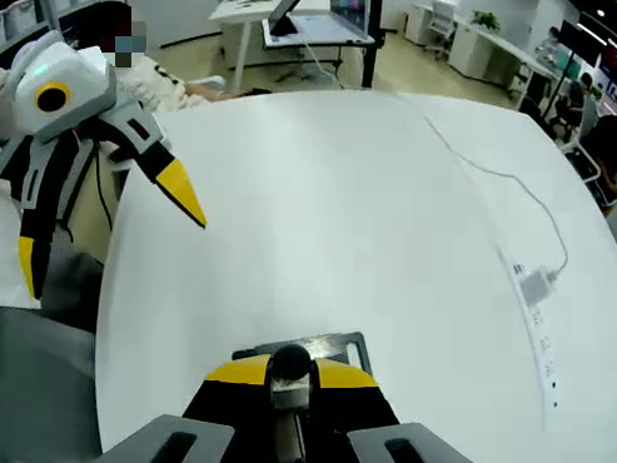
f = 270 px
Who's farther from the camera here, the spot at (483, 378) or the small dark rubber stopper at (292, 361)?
The spot at (483, 378).

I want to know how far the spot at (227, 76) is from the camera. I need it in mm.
2166 mm.

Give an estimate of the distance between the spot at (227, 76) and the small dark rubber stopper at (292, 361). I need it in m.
2.683 m.

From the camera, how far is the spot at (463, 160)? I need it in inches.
17.3 in.

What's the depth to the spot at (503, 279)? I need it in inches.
12.1 in.

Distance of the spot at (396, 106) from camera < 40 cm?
No.

